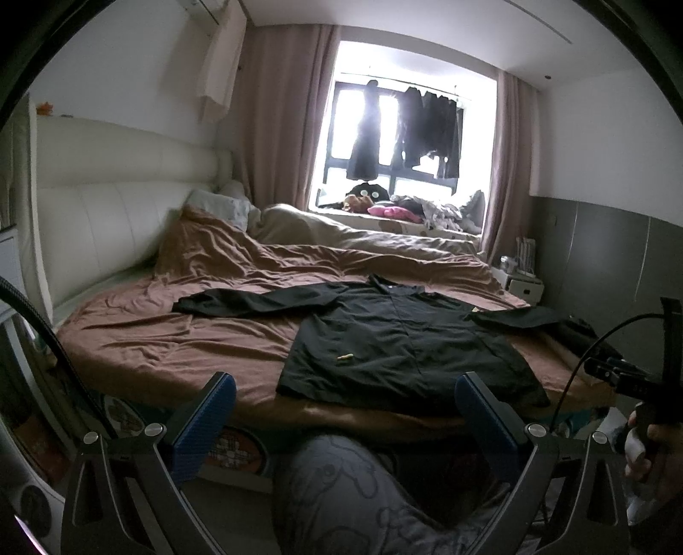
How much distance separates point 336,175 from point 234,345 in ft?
8.07

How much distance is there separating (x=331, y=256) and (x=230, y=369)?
0.88 metres

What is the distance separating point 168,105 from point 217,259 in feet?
3.40

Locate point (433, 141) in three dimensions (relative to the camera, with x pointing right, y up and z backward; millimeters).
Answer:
(842, 1441, -2043)

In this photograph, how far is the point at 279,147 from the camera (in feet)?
5.55

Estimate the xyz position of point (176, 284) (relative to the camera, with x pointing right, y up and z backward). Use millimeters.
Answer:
(-580, 37, -782)

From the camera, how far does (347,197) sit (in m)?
2.23

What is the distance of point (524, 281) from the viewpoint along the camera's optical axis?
162.9 cm

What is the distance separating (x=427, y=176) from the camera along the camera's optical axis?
2.55m

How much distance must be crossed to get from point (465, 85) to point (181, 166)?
109.31 inches

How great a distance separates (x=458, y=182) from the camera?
8.317 feet

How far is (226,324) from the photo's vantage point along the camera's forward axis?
577 millimetres

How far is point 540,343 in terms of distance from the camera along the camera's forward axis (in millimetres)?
596

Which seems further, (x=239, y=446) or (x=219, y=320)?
(x=219, y=320)

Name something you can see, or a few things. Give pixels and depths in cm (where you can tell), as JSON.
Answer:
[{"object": "small yellowish tag", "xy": [345, 357], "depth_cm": 49.0}, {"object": "brown bed cover", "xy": [171, 342], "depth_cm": 46.0}, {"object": "white headboard", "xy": [107, 214]}, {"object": "window", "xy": [388, 127]}, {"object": "large black long-sleeved shirt", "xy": [397, 342], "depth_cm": 57.0}]

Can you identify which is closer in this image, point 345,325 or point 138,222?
point 345,325

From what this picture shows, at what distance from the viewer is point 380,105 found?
84.07 inches

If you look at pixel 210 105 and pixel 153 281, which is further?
pixel 210 105
